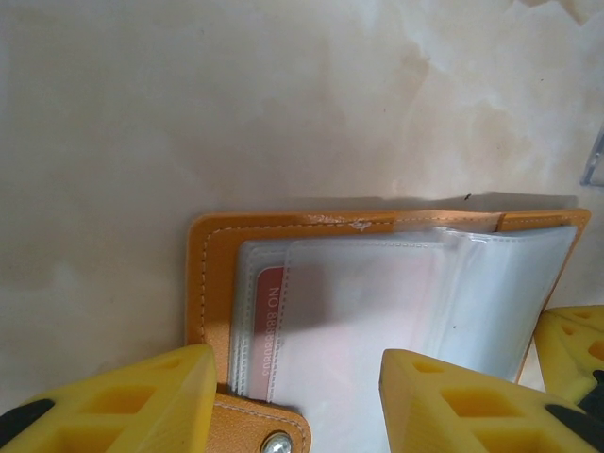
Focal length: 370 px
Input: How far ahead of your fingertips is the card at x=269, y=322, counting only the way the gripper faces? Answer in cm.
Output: 0.7
